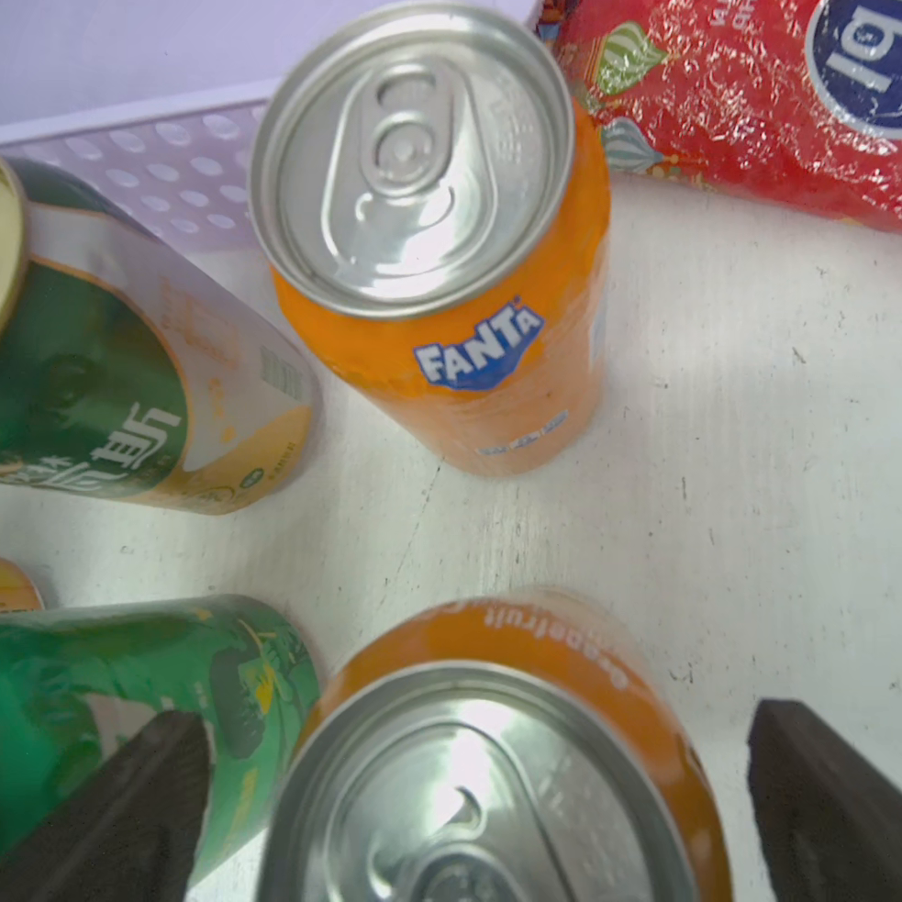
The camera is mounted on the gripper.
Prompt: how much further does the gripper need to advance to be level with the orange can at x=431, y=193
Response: Approx. 40 mm

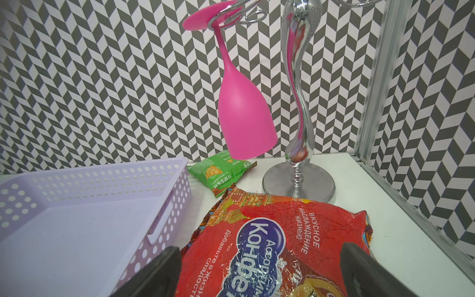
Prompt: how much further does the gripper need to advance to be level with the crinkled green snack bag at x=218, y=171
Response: Approx. 252 mm

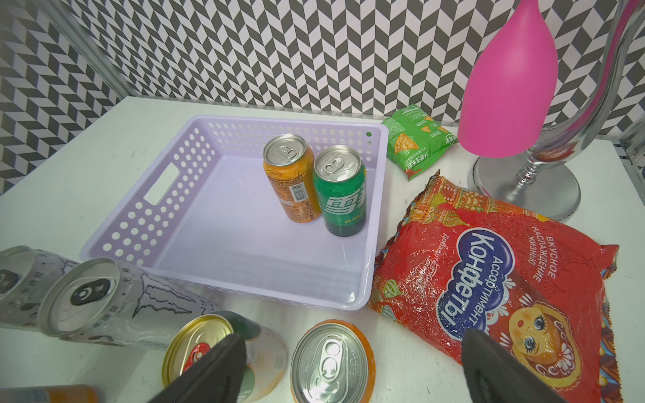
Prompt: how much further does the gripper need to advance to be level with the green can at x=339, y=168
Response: Approx. 188 mm

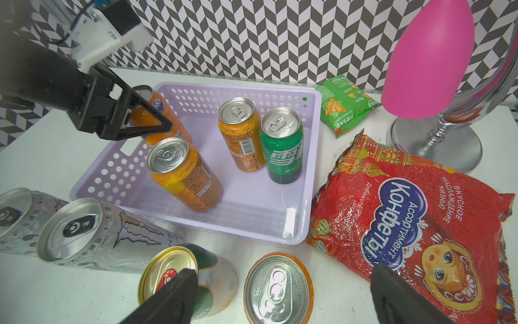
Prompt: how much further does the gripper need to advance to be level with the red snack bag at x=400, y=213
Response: Approx. 135 mm

